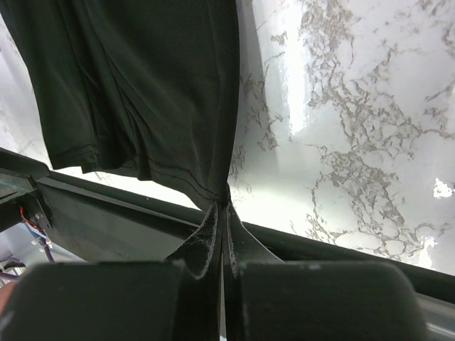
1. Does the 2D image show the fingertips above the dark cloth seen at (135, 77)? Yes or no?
no
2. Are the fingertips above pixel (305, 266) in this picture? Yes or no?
yes
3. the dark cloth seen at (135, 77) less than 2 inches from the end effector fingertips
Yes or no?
no
